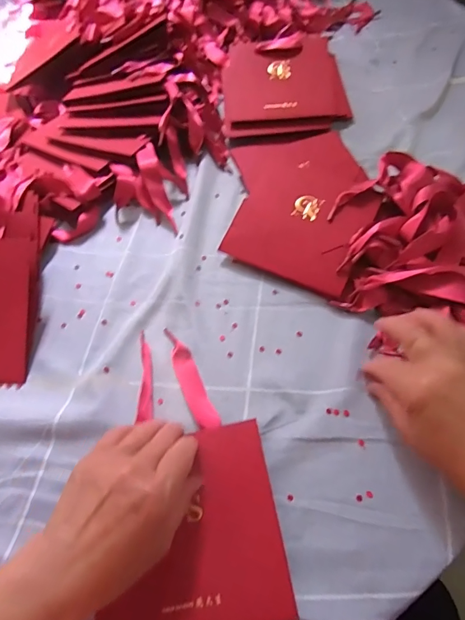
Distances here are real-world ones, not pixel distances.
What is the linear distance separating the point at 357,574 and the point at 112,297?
32.8 centimetres

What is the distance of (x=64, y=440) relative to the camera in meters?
0.344

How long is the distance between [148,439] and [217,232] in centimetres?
25.6

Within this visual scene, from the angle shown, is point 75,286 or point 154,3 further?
point 154,3

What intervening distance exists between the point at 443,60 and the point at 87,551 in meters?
0.774

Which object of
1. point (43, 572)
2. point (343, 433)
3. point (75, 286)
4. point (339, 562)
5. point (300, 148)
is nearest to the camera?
point (43, 572)

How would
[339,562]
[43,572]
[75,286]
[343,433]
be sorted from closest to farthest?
[43,572] → [339,562] → [343,433] → [75,286]

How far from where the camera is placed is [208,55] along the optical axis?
63.3 centimetres

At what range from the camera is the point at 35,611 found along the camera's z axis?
22.1 centimetres

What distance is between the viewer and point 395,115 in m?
0.558

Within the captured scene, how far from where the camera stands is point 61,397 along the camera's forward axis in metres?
0.364

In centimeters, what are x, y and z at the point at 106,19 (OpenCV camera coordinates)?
(-18.2, -41.7, 56.8)

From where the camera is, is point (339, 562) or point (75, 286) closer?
point (339, 562)

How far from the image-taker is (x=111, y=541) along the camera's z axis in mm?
235

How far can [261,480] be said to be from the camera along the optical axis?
318mm

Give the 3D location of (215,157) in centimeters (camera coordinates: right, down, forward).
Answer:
(-2.2, -20.2, 52.1)

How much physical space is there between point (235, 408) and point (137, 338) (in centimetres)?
12.1

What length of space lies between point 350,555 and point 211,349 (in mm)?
202

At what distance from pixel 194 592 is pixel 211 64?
2.200 ft

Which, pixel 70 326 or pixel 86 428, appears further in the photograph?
pixel 70 326

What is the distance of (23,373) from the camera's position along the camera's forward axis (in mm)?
379

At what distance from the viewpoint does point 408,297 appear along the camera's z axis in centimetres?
37.6

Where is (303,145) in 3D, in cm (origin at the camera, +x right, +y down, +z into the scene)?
(9.4, -21.6, 51.8)
